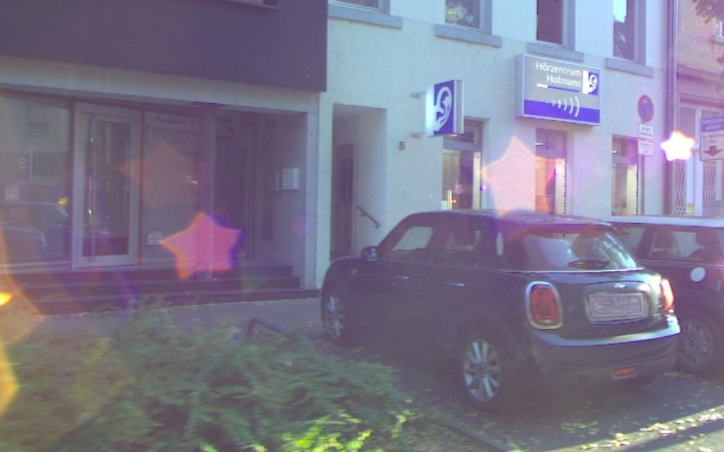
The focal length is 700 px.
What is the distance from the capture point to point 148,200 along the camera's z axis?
11.3 m

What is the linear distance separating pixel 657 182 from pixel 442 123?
6.64 meters

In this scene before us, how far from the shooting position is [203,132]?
33.6 ft

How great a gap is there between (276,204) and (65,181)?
318 cm

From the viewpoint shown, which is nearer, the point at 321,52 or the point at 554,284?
the point at 554,284

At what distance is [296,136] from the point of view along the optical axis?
36.1 feet

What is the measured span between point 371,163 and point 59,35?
5054 mm

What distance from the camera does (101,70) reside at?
9.36 m

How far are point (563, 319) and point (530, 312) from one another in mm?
237

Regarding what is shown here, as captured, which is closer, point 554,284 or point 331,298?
point 554,284

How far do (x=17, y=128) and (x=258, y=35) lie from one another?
3.52 m

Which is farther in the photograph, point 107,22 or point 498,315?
point 107,22

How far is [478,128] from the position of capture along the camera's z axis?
12692 mm

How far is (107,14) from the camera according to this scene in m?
9.19

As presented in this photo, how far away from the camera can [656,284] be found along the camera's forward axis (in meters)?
5.37

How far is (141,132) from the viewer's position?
11.1 m

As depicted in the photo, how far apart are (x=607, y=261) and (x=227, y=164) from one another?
8580 millimetres

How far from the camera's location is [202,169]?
33.6 ft

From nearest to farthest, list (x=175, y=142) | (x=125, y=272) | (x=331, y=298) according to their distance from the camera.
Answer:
(x=331, y=298), (x=125, y=272), (x=175, y=142)

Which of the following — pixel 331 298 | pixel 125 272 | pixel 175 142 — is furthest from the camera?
pixel 175 142

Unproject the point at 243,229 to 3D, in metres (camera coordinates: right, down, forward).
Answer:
(-2.11, 0.06, 12.69)

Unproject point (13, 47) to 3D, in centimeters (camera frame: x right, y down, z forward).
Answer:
(-423, -209, 868)

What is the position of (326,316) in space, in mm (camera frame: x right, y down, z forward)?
(-380, 930, 7574)
